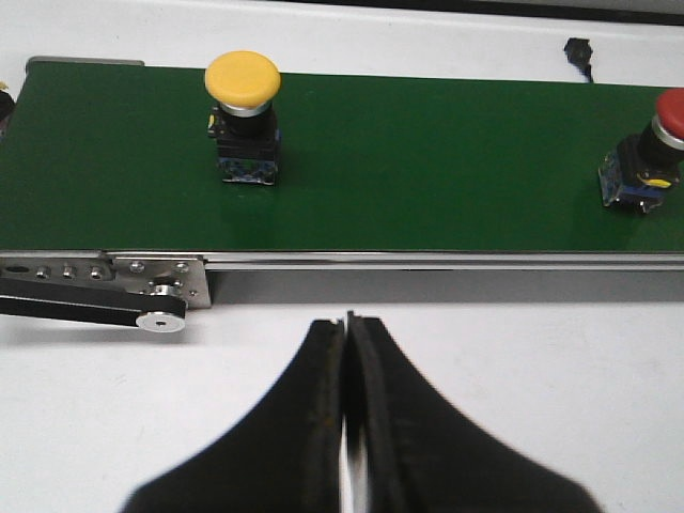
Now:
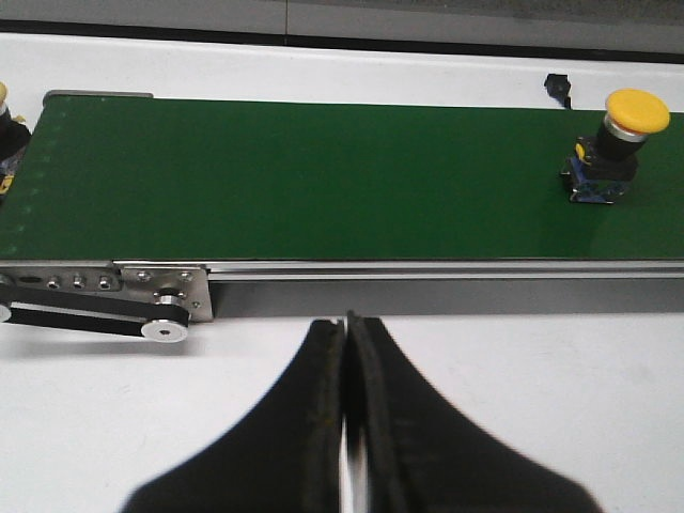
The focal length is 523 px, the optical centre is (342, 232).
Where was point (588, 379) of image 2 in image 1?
[597, 373]
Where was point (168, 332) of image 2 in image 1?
[164, 323]
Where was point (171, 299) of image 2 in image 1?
[167, 289]
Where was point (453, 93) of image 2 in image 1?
[467, 58]
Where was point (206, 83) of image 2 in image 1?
[202, 44]
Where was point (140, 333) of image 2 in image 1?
[135, 324]
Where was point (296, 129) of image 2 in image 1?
[299, 103]
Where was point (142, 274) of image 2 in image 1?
[136, 264]
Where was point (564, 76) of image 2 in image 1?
[586, 41]
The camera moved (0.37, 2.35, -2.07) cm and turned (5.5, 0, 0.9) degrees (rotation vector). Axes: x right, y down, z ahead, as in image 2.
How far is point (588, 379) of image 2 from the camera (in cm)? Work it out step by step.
Same point in image 1: (597, 373)
Lens distortion: small
Corrected for the turn = (597, 373) rotated by (-5.5, 0, -0.9) degrees = (608, 424)
Disparity in y = 424 − 379 = 45 px
Pixels from centre = 424 − 232 = 192 px
Depth = (focal length × move down − pixels from centre × move ahead) ÷ disparity = (523 × 2.35 − 192 × (-2.07)) ÷ 45 = (1229.05 − (-397.44)) ÷ 45 = 1626.49 ÷ 45 = 36.1 cm
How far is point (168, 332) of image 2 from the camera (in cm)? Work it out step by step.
Same point in image 1: (164, 323)
Lens distortion: small
Corrected for the turn = (164, 323) rotated by (-5.5, 0, -0.9) degrees = (162, 379)
Disparity in y = 379 − 332 = 47 px
Pixels from centre = 379 − 232 = 147 px
Depth = (focal length × move down − pixels from centre × move ahead) ÷ disparity = (523 × 2.35 − 147 × (-2.07)) ÷ 47 = (1229.05 − (-304.29)) ÷ 47 = 1533.34 ÷ 47 = 32.6 cm
